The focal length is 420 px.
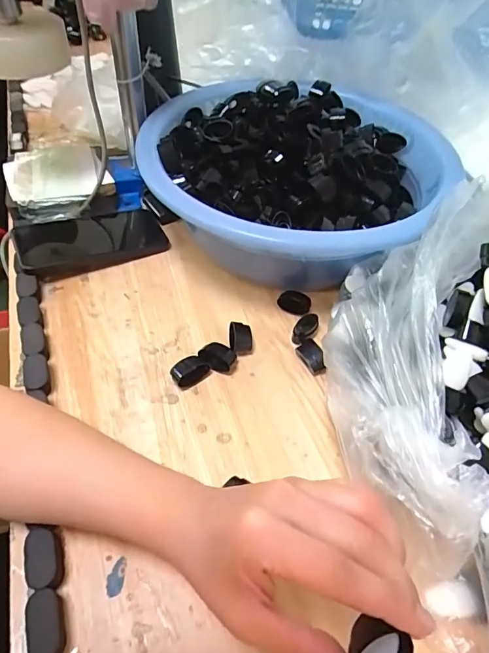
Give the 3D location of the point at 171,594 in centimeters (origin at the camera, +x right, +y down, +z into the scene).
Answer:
(-4.8, 17.7, 28.1)

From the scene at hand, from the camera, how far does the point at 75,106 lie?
2.262ft

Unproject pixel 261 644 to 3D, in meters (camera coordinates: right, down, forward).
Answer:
(0.008, 0.148, 0.198)

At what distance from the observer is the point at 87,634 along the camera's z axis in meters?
0.264

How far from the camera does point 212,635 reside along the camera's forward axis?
0.875 ft

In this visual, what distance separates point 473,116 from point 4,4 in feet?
1.717

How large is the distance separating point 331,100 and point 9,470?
0.577 metres

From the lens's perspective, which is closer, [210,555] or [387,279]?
[210,555]

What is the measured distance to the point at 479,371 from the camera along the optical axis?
1.124ft

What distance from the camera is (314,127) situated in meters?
0.541

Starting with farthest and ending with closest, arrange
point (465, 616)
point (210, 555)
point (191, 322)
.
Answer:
1. point (191, 322)
2. point (465, 616)
3. point (210, 555)

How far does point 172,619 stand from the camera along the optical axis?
27.2 centimetres

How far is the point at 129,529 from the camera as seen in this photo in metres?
0.239

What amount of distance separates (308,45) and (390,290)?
47.6cm

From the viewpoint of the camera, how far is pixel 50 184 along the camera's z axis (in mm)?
520

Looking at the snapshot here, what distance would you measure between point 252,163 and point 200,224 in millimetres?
197

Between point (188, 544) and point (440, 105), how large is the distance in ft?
1.858

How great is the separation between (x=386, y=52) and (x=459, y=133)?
0.515ft

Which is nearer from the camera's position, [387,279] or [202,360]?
[387,279]

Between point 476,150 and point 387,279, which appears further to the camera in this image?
point 476,150

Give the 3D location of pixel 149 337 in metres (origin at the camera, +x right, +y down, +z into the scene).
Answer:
(-0.095, 0.011, 0.425)

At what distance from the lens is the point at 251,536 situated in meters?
0.187

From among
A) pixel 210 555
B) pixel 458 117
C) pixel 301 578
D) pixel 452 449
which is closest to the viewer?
pixel 301 578
